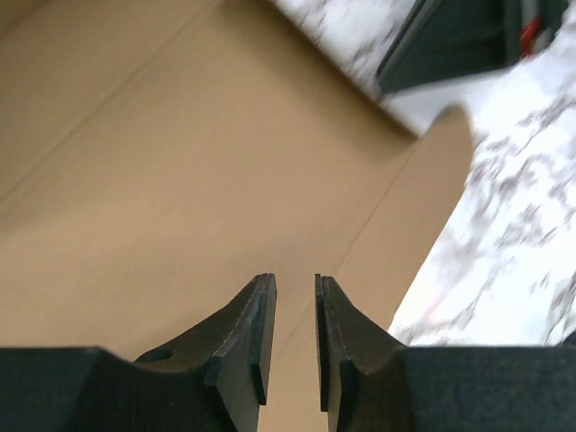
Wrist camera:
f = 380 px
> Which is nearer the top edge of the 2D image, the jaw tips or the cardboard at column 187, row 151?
The cardboard at column 187, row 151
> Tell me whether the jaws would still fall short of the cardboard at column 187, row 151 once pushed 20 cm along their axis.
No
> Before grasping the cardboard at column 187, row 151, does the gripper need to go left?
Yes
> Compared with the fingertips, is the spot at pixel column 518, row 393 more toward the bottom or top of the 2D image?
Bottom
